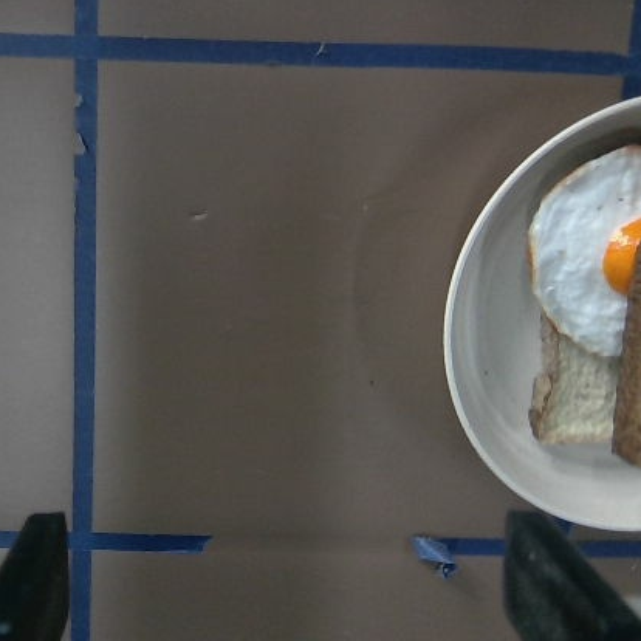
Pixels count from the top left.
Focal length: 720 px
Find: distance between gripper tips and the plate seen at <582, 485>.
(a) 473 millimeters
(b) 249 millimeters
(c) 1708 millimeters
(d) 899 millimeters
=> b
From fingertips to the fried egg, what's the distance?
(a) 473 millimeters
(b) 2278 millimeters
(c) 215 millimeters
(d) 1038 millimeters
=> c
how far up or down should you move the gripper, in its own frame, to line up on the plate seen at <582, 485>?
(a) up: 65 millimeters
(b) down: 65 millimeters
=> b
